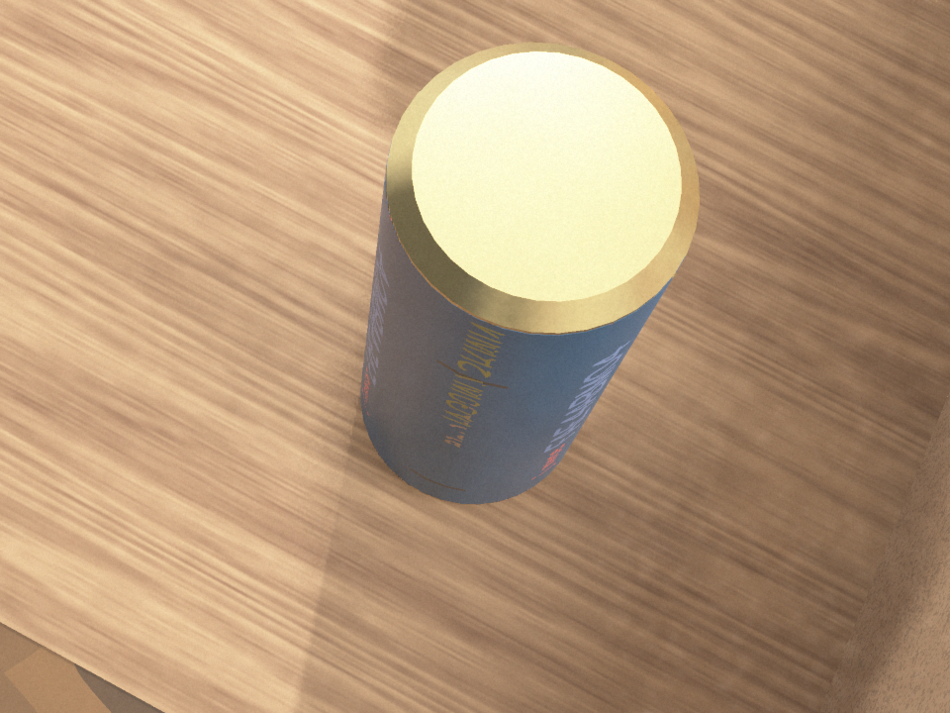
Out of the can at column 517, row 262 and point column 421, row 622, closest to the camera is the can at column 517, row 262.
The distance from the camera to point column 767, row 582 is 39 cm.
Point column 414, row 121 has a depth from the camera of 27 cm.
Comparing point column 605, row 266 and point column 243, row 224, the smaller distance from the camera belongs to point column 605, row 266.
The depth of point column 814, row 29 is 43 cm.
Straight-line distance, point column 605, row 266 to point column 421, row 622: 14 cm.
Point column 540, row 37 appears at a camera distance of 43 cm.
